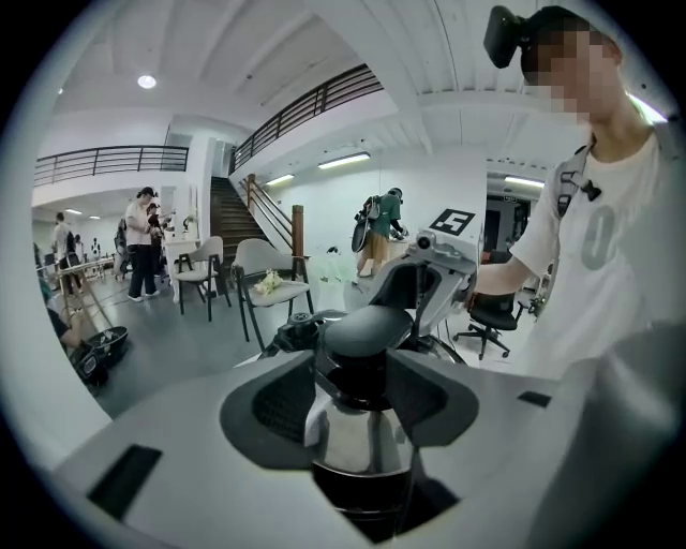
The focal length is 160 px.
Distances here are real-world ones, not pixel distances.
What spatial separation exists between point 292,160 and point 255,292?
364.7 centimetres

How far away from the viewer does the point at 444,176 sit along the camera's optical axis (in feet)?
7.727

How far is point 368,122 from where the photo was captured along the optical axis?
5.658 ft

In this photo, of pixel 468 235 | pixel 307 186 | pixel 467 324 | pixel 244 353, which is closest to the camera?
pixel 468 235

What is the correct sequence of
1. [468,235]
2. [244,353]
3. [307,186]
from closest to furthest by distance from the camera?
[468,235] < [244,353] < [307,186]

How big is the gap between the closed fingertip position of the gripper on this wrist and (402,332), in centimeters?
4.5

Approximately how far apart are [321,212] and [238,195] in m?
2.551

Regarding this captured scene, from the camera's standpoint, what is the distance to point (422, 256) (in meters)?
0.221

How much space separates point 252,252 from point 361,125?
2.268 metres

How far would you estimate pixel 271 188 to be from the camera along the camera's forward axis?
492.5 cm

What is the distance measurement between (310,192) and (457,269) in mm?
4559

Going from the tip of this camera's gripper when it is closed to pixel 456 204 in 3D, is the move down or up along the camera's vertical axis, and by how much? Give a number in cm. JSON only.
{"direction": "up", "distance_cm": 124.3}

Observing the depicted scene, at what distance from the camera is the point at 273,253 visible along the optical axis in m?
1.252

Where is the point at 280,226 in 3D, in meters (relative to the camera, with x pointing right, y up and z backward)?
(-1.423, 0.987, -3.224)

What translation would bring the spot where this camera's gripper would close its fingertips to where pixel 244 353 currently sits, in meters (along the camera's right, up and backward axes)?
(-0.774, -0.548, -0.912)

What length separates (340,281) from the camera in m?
0.393

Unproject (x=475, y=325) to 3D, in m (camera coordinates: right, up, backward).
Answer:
(1.745, -0.715, -1.816)

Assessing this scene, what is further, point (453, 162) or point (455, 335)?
point (453, 162)

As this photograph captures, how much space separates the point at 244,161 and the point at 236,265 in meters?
5.025

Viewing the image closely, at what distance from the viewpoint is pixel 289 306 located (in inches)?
55.19

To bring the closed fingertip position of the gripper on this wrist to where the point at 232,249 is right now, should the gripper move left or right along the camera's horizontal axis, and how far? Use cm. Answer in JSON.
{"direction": "left", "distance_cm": 210.9}

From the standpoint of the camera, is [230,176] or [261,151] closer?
[261,151]

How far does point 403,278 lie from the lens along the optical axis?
0.225m

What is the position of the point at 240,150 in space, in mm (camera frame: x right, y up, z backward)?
(-3486, 4014, -3968)

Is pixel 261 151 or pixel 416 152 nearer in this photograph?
pixel 416 152

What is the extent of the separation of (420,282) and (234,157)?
7013 millimetres

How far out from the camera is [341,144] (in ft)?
8.691
